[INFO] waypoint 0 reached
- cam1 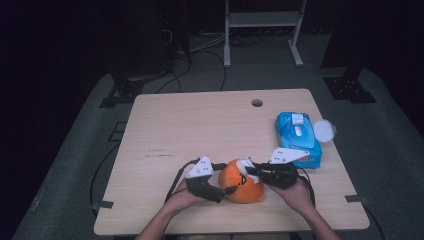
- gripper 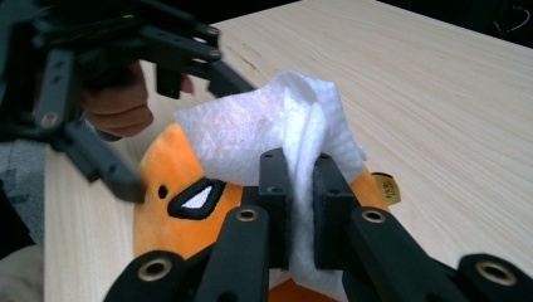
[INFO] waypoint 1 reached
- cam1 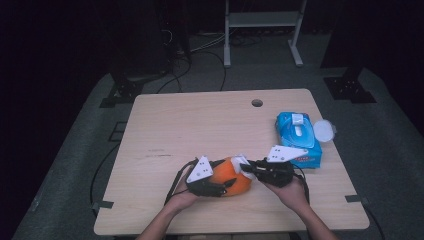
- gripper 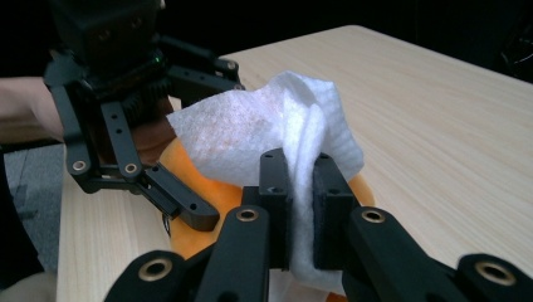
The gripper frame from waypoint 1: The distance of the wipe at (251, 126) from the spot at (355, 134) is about 0.237m.
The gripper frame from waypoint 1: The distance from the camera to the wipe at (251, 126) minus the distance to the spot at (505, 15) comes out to -1.124m.
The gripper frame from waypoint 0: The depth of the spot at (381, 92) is 0.322m.
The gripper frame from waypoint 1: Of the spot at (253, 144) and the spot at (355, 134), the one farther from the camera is the spot at (355, 134).
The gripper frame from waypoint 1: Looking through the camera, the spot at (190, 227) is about 0.135m away.
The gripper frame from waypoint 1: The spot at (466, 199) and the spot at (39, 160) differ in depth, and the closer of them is the spot at (466, 199).
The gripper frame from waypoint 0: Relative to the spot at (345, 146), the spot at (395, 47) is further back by 0.299m.
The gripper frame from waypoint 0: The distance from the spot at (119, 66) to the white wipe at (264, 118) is 0.111m.
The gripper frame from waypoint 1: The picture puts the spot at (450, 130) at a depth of 0.318m.
